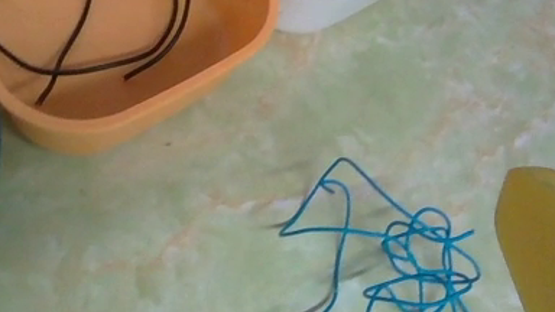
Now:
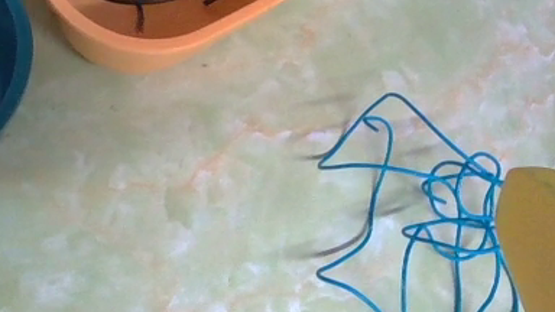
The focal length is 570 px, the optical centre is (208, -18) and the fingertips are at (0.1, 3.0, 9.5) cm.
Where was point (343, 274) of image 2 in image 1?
out of view
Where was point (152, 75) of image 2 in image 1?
[116, 157]
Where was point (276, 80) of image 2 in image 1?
[237, 152]
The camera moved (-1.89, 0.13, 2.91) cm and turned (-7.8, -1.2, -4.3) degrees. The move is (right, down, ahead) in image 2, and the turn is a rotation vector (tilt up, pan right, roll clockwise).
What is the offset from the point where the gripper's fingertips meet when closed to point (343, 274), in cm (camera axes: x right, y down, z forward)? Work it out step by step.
In image 1: out of view, so can't triangulate
Estimated depth ≈ 26.8 cm
Right of the camera ≈ 6.4 cm
Down from the camera ≈ 13.9 cm
Offset = (right, down, depth) - fingertips = (6.4, 13.9, 26.8) - (0.1, 3.0, 9.5) = (6.3, 10.9, 17.3) cm
Between the fingers? no
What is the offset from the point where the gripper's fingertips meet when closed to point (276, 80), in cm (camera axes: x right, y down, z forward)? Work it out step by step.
In image 1: (237, 152)
Lens distortion: small
Without the rotation = (237, 152) rotated by (7.8, 1.2, 4.3) degrees = (238, 73)
Disparity in x = 238 - 276 = -38 px
Pixels from centre = 238 - 208 = 30 px
Depth = (focal length · move right - pixels from centre · move ahead) / disparity = (570 · (-1.89) - 30 · 2.91) / (-38) = (-1077.3 - 87.3) / (-38) = -1164.6 / (-38) = 30.6 cm
Right of the camera = (x - centre x) · depth / focal length = (276 - 208) · 30.6 / 570 = 3.7 cm
Down from the camera = (y - centre y) · depth / focal length = (80 - (-18)) · 30.6 / 570 = 5.3 cm
Offset = (right, down, depth) - fingertips = (3.7, 5.3, 30.6) - (0.1, 3.0, 9.5) = (3.6, 2.3, 21.1) cm
Between the fingers? no
